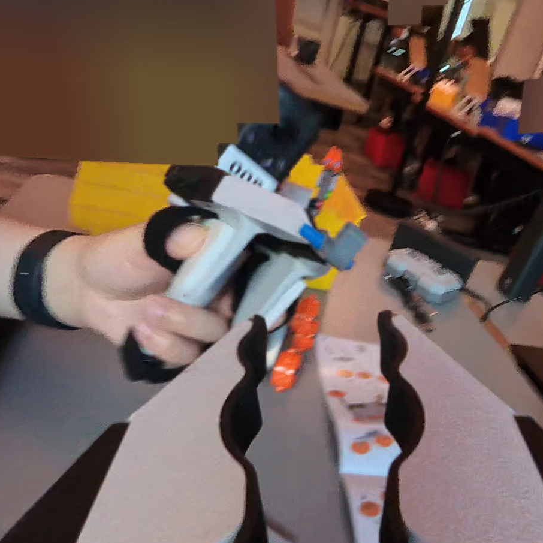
Between pixel column 497, row 459 and pixel column 356, row 269, the one lying at greater depth is pixel column 356, row 269.
The distance separating pixel column 356, row 269 and pixel column 264, row 476 is roughly 40 centimeters.
The difference in camera distance, pixel column 475, row 370 minus pixel column 193, row 393, is 39 centimeters.
From the viewpoint of this photo, pixel column 264, row 476 is 31 centimeters away.
Pixel column 41, row 477 has a depth from the camera of 29 centimeters.
The distance between the lens and pixel column 287, row 537 is 27 centimeters.
Pixel column 41, row 477 and pixel column 193, row 393 sit about 24 centimeters from each other.
